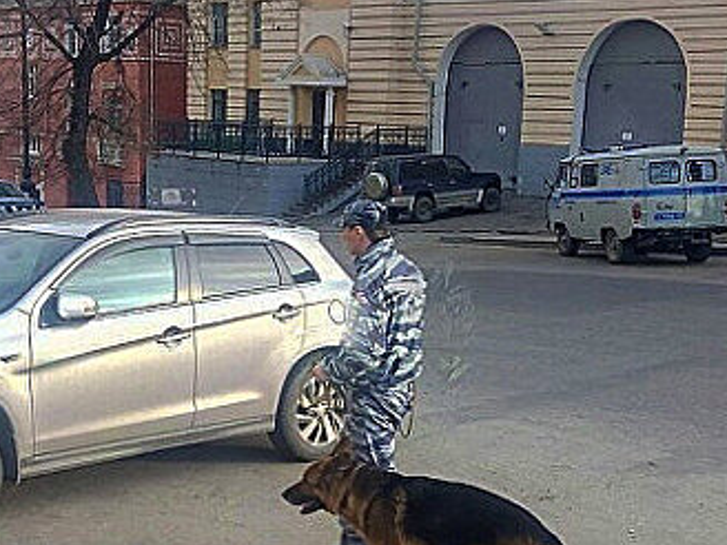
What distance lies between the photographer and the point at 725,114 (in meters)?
31.4

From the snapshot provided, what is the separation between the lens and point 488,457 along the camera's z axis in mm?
7984

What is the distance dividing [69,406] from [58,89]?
26.9m

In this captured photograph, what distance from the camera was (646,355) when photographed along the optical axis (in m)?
12.2

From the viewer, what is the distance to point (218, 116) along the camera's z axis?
45.9 metres

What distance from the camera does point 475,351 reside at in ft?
40.9

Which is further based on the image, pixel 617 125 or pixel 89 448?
pixel 617 125

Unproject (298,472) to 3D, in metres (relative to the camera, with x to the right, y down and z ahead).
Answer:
(-0.41, 1.27, 7.42)

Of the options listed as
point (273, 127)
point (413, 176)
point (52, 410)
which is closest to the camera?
point (52, 410)

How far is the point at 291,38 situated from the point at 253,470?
3592 cm

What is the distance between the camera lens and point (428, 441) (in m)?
8.40

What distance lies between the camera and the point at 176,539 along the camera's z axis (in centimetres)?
609

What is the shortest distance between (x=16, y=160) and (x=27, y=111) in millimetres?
18845

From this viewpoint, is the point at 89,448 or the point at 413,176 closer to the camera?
the point at 89,448

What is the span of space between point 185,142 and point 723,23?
17.9 meters

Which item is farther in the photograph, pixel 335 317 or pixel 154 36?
pixel 154 36

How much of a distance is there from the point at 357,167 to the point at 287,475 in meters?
29.6

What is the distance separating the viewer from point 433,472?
300 inches

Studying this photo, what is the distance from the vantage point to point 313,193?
36.6 meters

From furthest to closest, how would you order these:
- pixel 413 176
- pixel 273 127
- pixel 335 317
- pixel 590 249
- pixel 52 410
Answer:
1. pixel 273 127
2. pixel 413 176
3. pixel 590 249
4. pixel 335 317
5. pixel 52 410

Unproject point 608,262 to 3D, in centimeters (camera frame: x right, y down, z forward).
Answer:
(457, -18, 2272)

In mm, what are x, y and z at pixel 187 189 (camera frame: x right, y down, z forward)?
(-5819, -2757, 38672)

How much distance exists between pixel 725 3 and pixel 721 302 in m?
17.2
